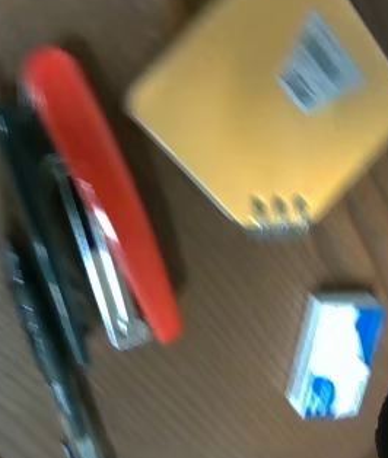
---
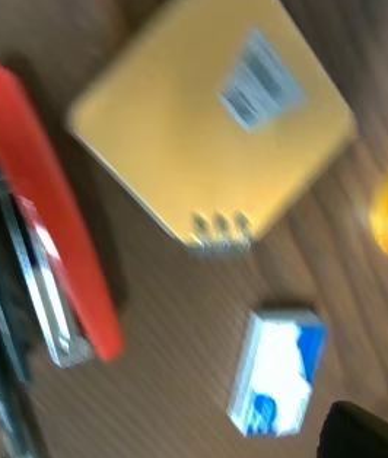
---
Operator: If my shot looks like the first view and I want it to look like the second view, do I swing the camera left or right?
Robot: Right
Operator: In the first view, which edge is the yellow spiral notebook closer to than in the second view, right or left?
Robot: Right
